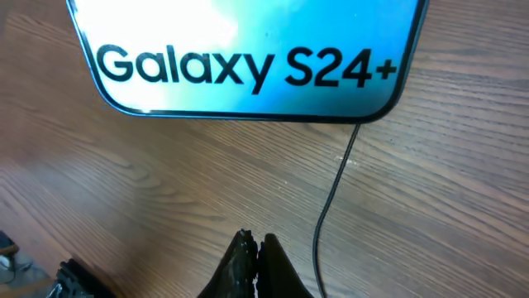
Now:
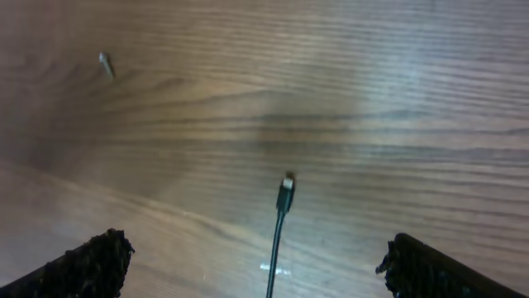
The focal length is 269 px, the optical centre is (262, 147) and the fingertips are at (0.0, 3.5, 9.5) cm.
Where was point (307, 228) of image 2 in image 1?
[381, 130]
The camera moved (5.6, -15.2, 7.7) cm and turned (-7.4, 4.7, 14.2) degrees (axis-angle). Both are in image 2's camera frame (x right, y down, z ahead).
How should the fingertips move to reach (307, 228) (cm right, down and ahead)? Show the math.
In image 1: (381, 130)
Lens distortion: small
Corrected for the turn = (381, 130) rotated by (7.4, -4.7, -14.2) degrees = (346, 70)
Disparity in y = 70 - 228 = -158 px
Pixels from centre = 70 - 147 = -77 px
Depth = (focal length * move down - pixels from centre * move ahead) / disparity = (269 * (-15.2) - (-77) * 7.7) / (-158) = (-4088.8 - (-592.9)) / (-158) = -3495.9 / (-158) = 22.1 cm
Right of the camera = (x - centre x) * depth / focal length = (307 - 262) * 22.1 / 269 = 3.7 cm
Down from the camera = (y - centre y) * depth / focal length = (228 - 147) * 22.1 / 269 = 6.7 cm
Offset = (right, down, depth) - fingertips = (3.7, 6.7, 22.1) - (0.0, 3.5, 9.5) = (3.7, 3.2, 12.6) cm
Would closing now pinch that exact spot? no
